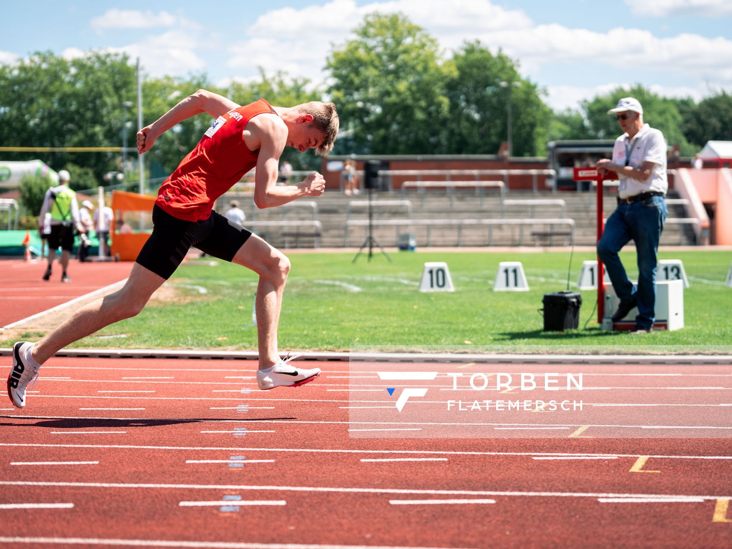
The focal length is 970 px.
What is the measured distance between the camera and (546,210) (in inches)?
1689

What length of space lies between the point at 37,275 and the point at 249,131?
17084mm

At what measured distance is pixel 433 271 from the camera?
15818 millimetres

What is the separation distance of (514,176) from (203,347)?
1789 inches

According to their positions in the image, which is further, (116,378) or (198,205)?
(116,378)

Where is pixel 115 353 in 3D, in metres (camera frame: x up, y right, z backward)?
(-0.68, -2.17, -8.34)

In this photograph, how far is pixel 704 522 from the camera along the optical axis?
140 inches

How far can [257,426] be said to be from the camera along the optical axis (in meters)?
5.33

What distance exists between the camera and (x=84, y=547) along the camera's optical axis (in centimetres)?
322

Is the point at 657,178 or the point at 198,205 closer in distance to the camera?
the point at 198,205

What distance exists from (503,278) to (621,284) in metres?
6.33

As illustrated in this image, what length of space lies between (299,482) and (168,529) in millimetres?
788

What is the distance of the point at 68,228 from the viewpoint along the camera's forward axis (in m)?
17.8

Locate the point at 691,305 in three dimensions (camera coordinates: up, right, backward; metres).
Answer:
(-0.42, 4.31, -12.85)

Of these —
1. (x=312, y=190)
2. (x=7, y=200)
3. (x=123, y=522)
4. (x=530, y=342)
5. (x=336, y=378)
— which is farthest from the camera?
(x=7, y=200)

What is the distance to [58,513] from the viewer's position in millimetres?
3602

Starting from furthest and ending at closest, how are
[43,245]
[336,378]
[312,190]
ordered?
[43,245] → [336,378] → [312,190]

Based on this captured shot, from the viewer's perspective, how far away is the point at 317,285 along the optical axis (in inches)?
678

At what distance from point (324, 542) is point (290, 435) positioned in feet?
5.88

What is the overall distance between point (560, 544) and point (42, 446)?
2.68 meters

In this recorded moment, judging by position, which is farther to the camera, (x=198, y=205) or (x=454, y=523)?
(x=198, y=205)

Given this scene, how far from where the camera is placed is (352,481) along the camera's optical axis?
4.12 metres

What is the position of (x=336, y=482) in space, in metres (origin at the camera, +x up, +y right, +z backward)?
(-0.88, -0.13, -4.09)
